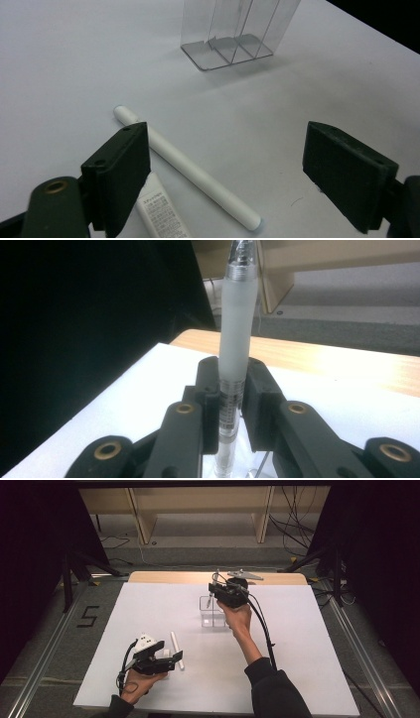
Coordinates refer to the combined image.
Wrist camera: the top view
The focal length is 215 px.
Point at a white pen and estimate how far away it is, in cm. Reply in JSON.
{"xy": [183, 165], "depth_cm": 16.1}
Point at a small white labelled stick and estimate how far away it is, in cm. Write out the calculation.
Position in the image: (160, 210)
Opposite edges: (143, 221), (172, 204)
Size in pixels = sqrt((172 - 143)**2 + (221 - 204)**2) = 34 px
Real size ~ 1.8 cm
Depth = focal length * real size / size in pixels = 215 * 1.8 / 34 = 11.4 cm
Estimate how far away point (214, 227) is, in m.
0.14
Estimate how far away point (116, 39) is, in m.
0.26
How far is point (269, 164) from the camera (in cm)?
18.7
